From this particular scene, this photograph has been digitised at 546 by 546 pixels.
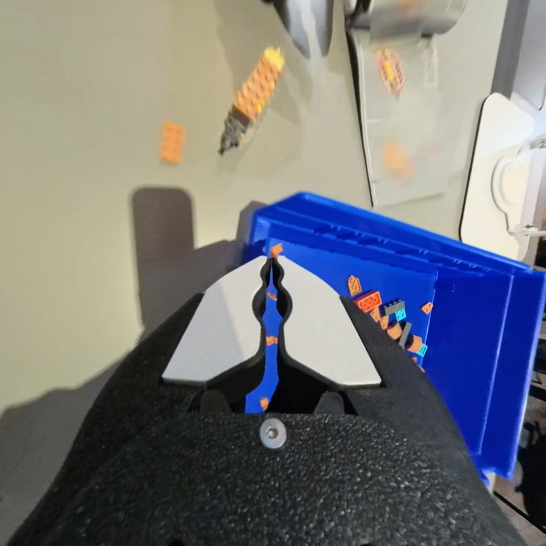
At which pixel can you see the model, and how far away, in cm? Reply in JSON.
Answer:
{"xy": [254, 94], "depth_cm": 18.1}

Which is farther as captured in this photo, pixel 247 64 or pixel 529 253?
pixel 529 253

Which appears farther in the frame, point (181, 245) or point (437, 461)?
point (181, 245)

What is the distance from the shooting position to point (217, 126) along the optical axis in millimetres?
213

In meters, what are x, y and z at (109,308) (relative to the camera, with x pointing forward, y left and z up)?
(0.194, 0.139, -0.030)

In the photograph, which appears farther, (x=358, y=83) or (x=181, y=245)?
(x=358, y=83)

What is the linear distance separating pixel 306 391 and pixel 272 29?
0.31 metres

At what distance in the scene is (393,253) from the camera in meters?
0.23

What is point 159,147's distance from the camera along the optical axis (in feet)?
0.65

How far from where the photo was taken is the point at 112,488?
0.04 metres

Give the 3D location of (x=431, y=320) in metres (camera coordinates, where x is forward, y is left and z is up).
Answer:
(0.316, -0.219, -0.065)

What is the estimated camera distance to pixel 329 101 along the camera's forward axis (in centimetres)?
24.8

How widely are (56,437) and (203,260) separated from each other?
0.612 feet

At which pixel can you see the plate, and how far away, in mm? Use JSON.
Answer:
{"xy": [171, 142], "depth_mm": 199}

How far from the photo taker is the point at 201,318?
0.08 meters

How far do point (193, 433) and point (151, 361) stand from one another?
28mm

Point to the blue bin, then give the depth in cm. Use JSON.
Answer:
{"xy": [472, 339], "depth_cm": 27.1}

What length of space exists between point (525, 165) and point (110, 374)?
61.2 centimetres

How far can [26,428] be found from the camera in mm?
181

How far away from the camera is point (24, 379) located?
7.01 inches
